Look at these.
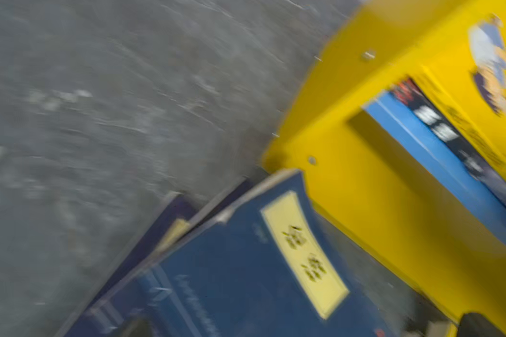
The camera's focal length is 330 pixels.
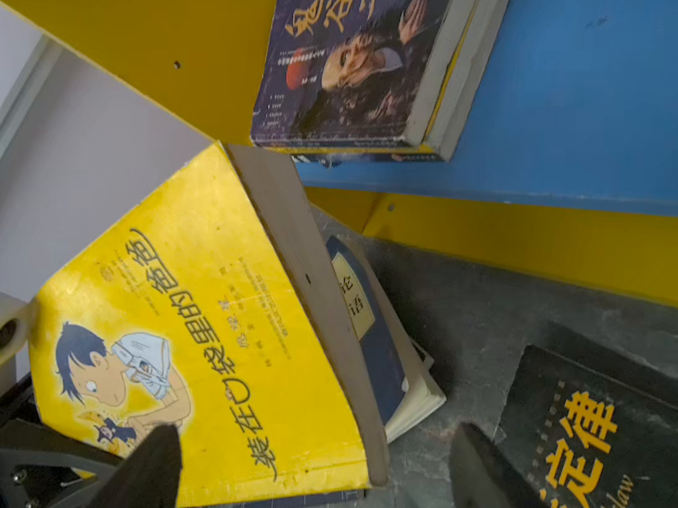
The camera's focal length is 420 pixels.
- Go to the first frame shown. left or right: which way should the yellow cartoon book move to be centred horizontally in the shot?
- Left.
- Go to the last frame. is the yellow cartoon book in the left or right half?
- Left.
